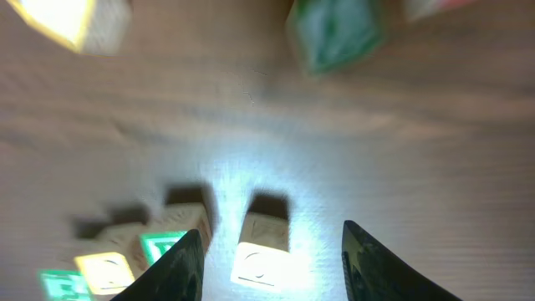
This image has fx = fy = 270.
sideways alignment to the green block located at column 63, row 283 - left by 12.8 cm
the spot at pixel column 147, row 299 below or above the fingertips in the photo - below
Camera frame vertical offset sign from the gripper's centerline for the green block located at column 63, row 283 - down
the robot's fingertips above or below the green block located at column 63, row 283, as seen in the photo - above
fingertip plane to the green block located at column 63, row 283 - 4.7 cm
